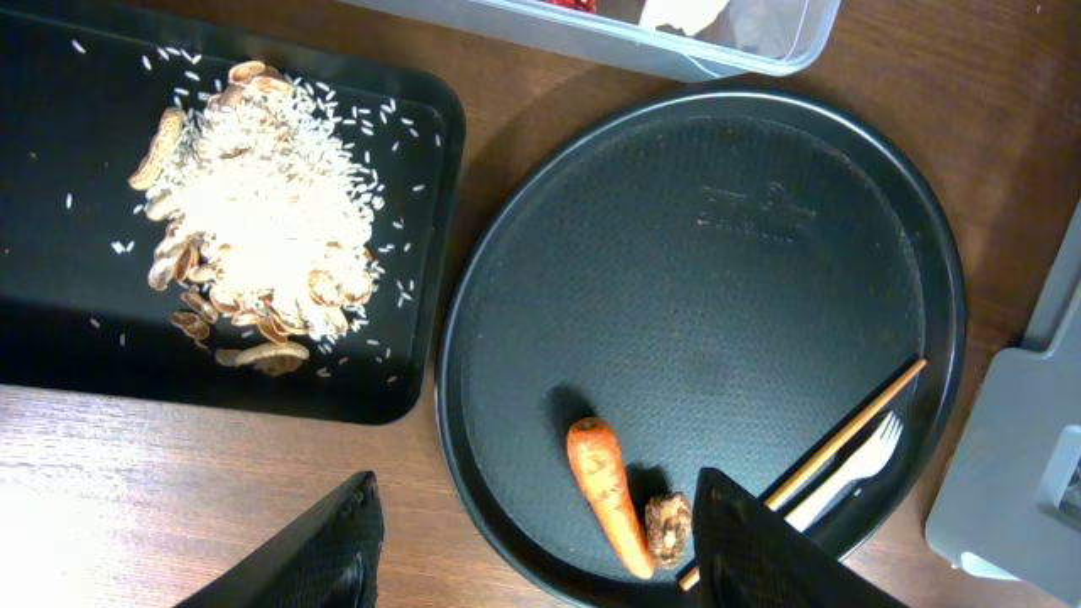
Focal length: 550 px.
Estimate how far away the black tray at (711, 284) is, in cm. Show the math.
Physical size: about 35.5 cm
Opposite edges: (441, 432), (956, 258)
Size in the image = sqrt((956 - 441)^2 + (432 - 258)^2) = 544 px
Depth = focal length * physical size / size in the image = 550 * 35.5 / 544 = 35.9 cm
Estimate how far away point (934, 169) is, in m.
0.367
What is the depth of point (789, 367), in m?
0.377
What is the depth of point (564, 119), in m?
0.321
